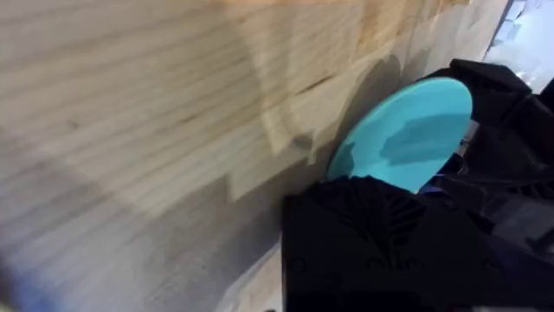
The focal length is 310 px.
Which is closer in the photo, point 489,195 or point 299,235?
point 299,235

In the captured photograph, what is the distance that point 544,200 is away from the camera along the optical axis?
0.189 m

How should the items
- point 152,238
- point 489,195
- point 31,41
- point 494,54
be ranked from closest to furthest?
point 31,41
point 152,238
point 489,195
point 494,54

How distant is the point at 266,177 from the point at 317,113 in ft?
0.134

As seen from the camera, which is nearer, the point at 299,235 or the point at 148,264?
the point at 148,264

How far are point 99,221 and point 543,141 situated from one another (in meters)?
0.291

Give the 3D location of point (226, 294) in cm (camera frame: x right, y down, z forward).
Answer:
(-2.3, 6.5, 15.1)

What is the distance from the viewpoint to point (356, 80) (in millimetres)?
172

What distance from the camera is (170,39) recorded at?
7.4 centimetres

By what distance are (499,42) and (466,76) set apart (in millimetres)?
2206

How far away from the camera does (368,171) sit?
7.88 inches

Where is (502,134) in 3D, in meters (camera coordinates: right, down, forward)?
(0.193, -0.021, 0.267)

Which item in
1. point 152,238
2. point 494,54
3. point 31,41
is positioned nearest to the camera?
point 31,41

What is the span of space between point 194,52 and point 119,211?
4.6 centimetres

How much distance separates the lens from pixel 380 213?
16.2 cm

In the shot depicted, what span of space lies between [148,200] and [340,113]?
11.7 centimetres

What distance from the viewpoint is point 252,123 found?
0.370ft

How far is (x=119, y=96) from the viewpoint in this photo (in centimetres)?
7.0

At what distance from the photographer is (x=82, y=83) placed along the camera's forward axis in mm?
63

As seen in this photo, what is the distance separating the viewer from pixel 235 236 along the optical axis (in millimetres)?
136

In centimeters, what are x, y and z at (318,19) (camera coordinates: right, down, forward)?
(1.7, -5.3, 12.0)

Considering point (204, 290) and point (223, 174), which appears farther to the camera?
point (204, 290)

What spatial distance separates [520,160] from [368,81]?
0.148 m
